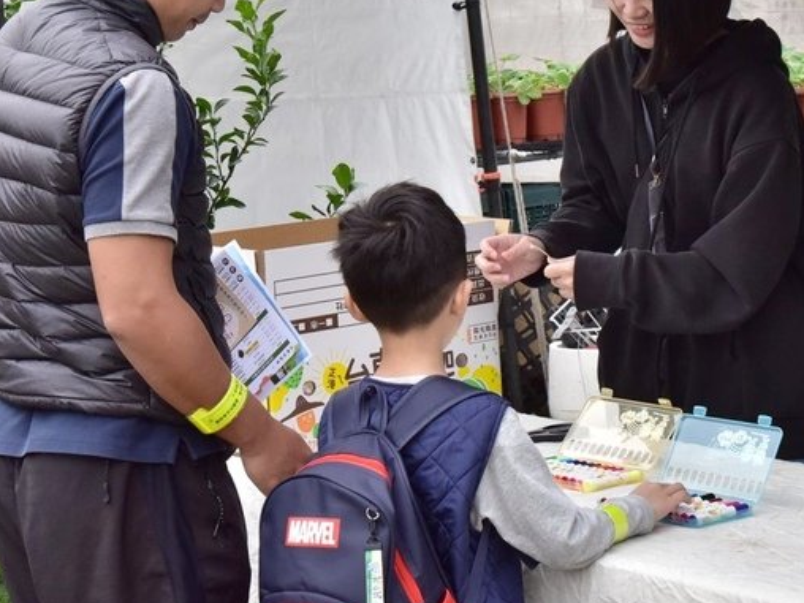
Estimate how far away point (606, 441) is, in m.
2.51
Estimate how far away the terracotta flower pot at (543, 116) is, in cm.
582.4
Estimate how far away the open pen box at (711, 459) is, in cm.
236.3
